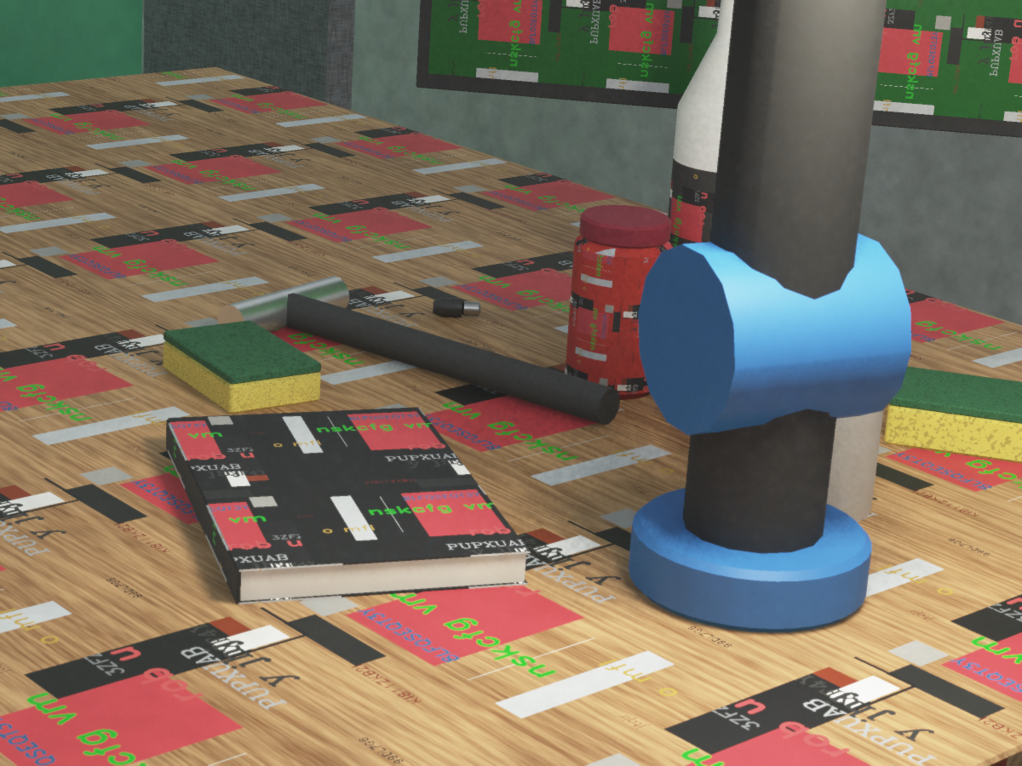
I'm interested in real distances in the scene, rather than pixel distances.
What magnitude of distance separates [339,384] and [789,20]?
1.692 feet

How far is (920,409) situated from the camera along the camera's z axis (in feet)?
4.80

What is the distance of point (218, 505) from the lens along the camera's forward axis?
1.25 meters

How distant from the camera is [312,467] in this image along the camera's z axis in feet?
4.32

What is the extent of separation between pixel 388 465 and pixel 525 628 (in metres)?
0.19

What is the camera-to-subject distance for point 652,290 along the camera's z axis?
120.1 centimetres

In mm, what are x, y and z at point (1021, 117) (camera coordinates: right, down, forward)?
(384, -200, 1704)

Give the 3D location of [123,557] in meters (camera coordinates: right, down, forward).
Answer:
(-0.210, 0.095, 1.227)

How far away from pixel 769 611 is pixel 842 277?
0.18 meters

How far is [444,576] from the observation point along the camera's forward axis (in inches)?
47.73

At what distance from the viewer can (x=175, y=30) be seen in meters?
4.04

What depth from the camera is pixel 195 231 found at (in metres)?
1.86

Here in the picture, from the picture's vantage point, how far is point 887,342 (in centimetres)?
117.2

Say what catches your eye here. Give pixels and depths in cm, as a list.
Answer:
- jar [612, 294]: 149.8 cm
- sponge [242, 366]: 146.2 cm

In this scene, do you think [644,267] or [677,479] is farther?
[644,267]

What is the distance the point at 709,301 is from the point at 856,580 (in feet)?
0.58

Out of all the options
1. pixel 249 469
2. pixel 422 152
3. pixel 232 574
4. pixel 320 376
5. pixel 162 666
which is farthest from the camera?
pixel 422 152

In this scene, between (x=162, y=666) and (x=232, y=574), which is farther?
(x=232, y=574)
